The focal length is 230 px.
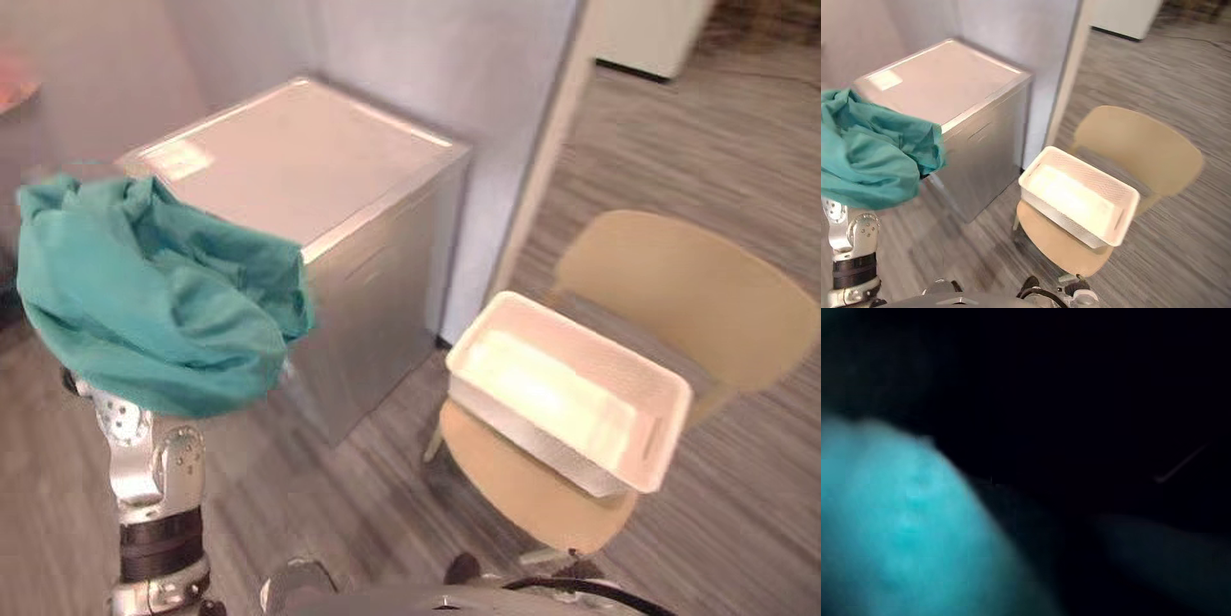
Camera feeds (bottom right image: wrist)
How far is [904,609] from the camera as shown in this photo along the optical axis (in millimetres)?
37

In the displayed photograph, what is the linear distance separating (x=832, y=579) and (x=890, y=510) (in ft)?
0.046

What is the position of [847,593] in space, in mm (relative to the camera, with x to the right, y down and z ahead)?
(-30, 22, 37)

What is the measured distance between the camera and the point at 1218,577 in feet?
0.120

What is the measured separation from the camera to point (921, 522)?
46 mm

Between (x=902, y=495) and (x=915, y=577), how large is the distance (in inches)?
0.66

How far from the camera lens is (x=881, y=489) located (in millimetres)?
47

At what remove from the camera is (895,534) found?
0.142 feet

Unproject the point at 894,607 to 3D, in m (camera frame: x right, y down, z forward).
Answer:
(-0.023, 0.025, 0.037)

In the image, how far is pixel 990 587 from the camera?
44 mm

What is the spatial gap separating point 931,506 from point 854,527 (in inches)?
0.54

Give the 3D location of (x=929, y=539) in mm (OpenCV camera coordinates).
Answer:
(-19, 15, 45)

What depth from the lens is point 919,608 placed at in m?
0.038

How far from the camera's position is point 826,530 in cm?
3.9

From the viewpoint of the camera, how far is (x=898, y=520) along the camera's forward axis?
0.044 meters

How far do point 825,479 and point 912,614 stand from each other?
2.9 cm

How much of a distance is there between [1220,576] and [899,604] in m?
0.054
